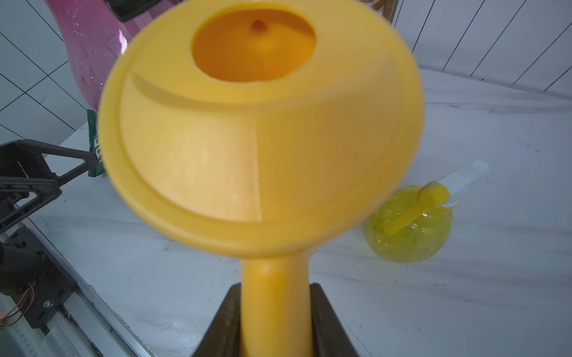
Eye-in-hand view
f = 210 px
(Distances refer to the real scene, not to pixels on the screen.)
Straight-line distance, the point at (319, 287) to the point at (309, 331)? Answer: Just about 0.8 in.
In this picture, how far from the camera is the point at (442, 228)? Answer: Its depth is about 9.2 in.
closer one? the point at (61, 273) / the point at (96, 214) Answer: The point at (61, 273) is nearer.
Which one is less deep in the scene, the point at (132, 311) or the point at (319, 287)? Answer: the point at (319, 287)
